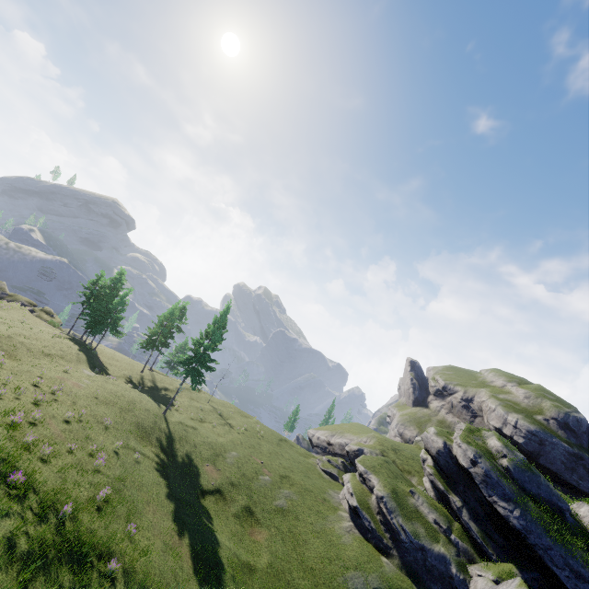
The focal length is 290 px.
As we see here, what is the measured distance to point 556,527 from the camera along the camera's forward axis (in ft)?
84.5

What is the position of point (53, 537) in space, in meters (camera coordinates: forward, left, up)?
(13.34, 10.90, -11.03)

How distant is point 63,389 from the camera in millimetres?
26859

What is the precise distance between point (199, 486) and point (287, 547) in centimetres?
952

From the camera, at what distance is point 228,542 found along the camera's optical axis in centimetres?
2330

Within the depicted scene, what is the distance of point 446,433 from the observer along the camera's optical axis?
125 feet

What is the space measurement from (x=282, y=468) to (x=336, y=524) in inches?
362

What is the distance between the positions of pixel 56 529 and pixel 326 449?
46.0 metres

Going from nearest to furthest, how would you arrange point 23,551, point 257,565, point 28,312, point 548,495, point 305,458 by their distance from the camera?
point 23,551 < point 257,565 < point 548,495 < point 305,458 < point 28,312

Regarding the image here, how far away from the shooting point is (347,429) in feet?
181

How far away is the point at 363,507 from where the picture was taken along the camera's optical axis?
3198cm

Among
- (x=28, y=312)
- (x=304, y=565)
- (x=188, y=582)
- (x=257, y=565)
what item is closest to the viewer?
(x=188, y=582)

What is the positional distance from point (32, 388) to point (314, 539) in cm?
2839

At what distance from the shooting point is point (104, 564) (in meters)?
14.4

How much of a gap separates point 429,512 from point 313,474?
15109mm

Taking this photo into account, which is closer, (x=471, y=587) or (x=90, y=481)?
(x=90, y=481)

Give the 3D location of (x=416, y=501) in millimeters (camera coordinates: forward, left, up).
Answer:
(32531, -13470, -22823)

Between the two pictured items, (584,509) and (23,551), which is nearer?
(23,551)

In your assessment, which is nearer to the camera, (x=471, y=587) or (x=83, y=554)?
(x=83, y=554)

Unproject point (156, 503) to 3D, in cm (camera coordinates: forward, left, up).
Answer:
(2178, 1018, -1549)

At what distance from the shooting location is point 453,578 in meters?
26.6

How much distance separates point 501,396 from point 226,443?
52.2 metres

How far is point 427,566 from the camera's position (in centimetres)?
2761
